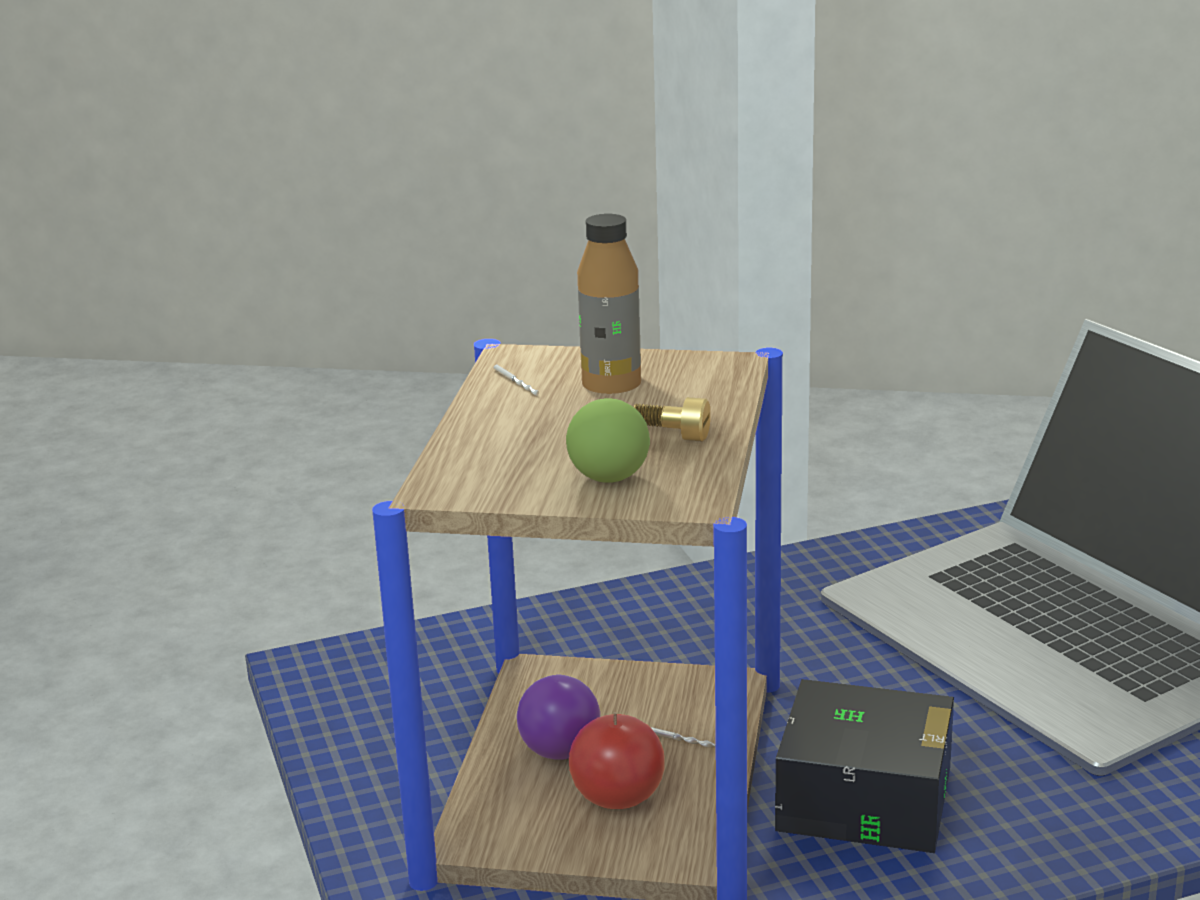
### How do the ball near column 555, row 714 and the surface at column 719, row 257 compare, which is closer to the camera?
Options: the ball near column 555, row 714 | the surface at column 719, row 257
the ball near column 555, row 714

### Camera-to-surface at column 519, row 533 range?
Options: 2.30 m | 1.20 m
1.20 m

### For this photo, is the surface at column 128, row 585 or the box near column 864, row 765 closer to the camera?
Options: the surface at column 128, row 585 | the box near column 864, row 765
the box near column 864, row 765

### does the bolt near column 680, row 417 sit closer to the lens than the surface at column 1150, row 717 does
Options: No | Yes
Yes

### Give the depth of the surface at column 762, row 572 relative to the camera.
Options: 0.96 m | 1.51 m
1.51 m

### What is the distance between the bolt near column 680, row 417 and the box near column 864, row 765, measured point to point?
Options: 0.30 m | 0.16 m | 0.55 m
0.30 m

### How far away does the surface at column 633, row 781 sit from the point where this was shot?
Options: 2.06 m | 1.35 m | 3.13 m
1.35 m

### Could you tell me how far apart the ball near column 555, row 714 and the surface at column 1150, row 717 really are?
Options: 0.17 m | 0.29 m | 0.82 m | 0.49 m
0.49 m

